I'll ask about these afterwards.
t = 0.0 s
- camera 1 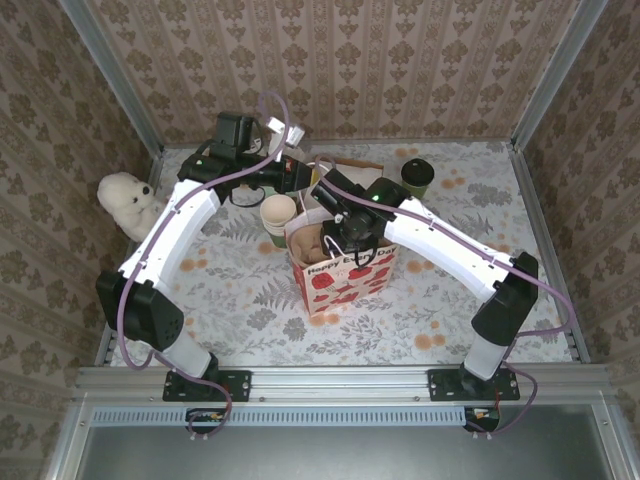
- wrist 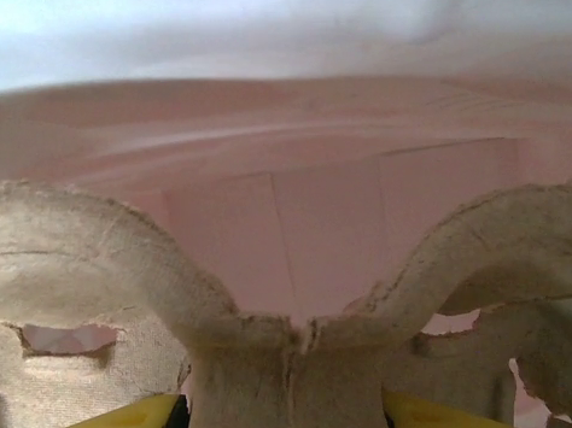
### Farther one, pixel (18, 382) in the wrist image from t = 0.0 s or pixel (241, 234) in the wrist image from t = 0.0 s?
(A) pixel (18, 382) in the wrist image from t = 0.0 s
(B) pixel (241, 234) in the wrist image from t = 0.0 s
B

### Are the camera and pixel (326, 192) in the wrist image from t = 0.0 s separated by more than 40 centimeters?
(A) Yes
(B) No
B

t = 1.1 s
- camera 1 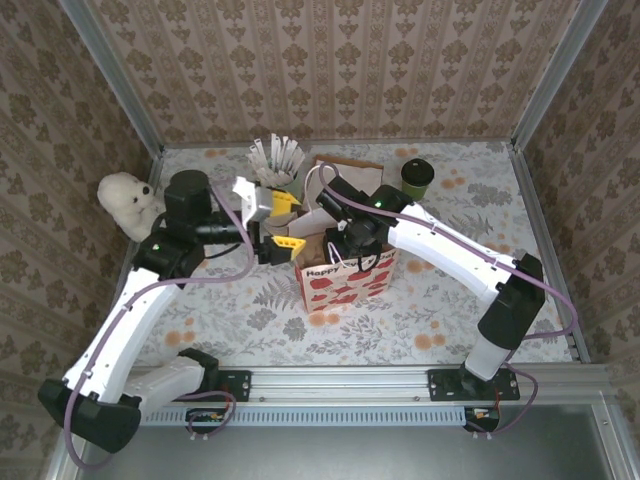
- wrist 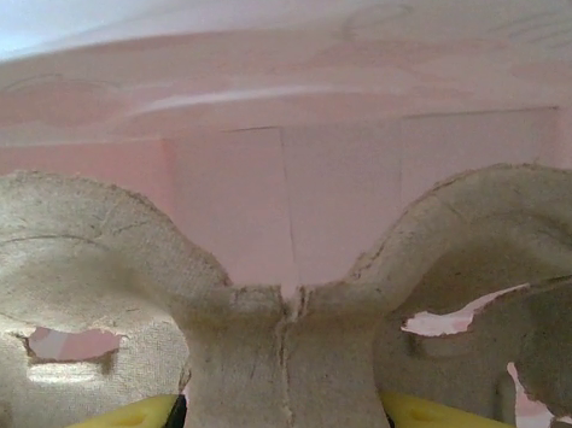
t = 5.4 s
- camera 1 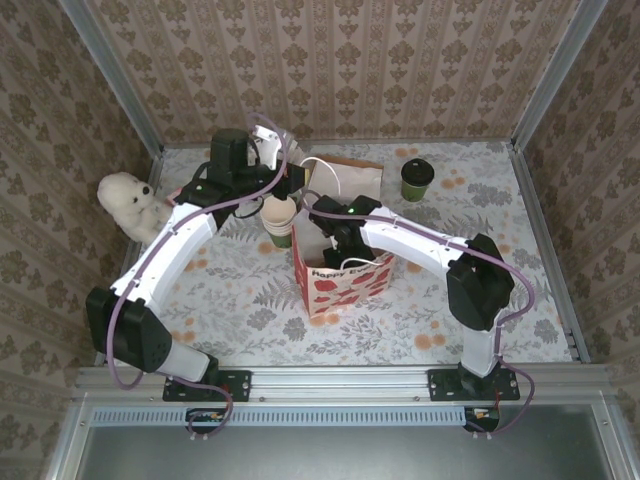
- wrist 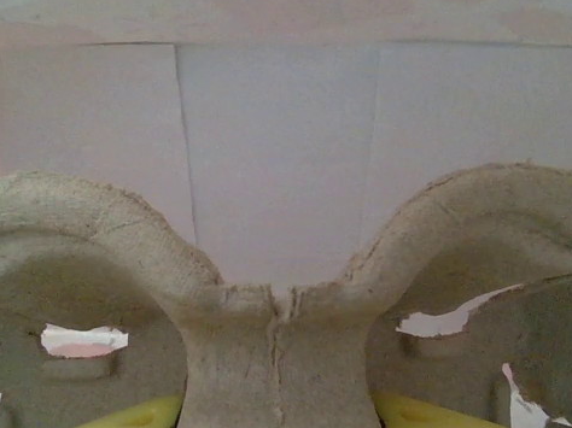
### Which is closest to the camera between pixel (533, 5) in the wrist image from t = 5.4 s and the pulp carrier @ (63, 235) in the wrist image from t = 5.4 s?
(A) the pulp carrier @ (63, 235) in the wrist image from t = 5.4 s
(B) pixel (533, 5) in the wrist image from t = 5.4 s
A

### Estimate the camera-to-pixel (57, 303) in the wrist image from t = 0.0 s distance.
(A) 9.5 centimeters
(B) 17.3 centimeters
A

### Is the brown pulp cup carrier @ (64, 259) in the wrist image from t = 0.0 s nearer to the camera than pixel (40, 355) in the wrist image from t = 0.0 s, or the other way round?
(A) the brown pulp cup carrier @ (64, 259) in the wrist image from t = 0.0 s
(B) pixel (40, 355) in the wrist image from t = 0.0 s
A

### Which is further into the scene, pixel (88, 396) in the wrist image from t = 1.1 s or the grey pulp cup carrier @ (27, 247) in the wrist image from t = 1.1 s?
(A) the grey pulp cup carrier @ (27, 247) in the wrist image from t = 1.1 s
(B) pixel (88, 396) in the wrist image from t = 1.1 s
B

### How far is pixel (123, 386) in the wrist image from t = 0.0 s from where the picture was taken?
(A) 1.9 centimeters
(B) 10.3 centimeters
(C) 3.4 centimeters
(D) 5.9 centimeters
B

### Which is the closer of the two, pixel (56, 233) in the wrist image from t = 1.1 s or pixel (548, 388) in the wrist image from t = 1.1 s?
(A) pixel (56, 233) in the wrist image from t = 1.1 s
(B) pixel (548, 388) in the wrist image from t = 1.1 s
A

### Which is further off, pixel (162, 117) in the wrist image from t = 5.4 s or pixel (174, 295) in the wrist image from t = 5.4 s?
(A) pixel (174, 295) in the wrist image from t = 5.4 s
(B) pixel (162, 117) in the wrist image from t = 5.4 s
B

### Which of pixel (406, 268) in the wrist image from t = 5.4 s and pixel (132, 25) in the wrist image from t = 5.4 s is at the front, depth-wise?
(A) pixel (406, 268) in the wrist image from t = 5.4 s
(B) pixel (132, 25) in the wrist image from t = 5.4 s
A

